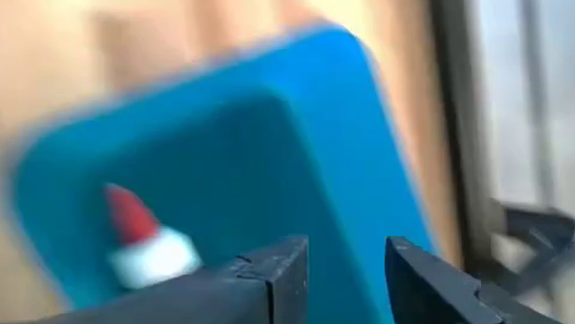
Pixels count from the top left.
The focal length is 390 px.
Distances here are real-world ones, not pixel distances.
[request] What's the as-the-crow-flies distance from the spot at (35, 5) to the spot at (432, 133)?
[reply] 207 millimeters
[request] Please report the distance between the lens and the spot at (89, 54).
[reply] 170 millimeters
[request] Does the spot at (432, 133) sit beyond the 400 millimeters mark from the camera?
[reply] no
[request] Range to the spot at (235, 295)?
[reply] 62 millimeters
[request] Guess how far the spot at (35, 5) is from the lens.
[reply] 163 millimeters
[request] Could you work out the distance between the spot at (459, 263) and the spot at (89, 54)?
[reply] 237 millimeters
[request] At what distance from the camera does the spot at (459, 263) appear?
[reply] 245 millimeters
